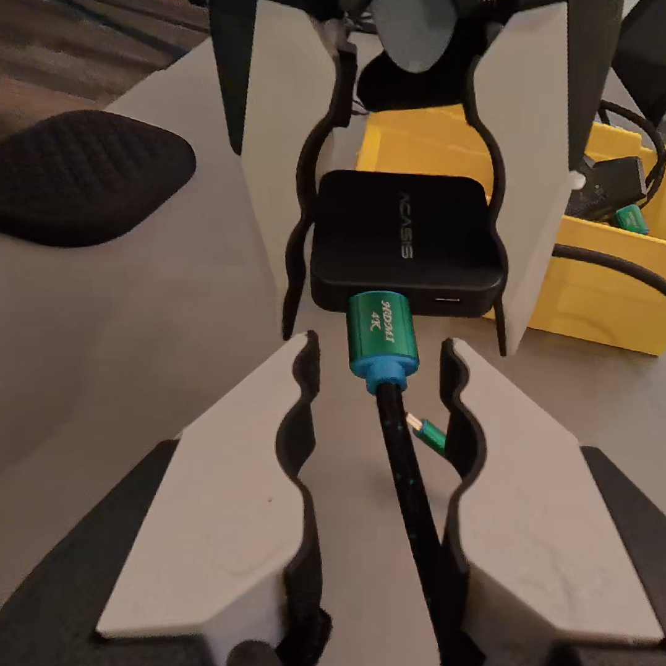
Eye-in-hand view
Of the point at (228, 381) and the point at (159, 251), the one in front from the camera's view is the point at (228, 381).
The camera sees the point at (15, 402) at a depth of 0.281 meters.
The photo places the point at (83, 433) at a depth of 0.273 meters.
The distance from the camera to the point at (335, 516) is 0.253 meters.
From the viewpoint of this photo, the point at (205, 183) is 0.477 meters away.
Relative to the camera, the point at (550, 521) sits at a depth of 0.071 meters.
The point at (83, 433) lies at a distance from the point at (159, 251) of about 0.166 meters.
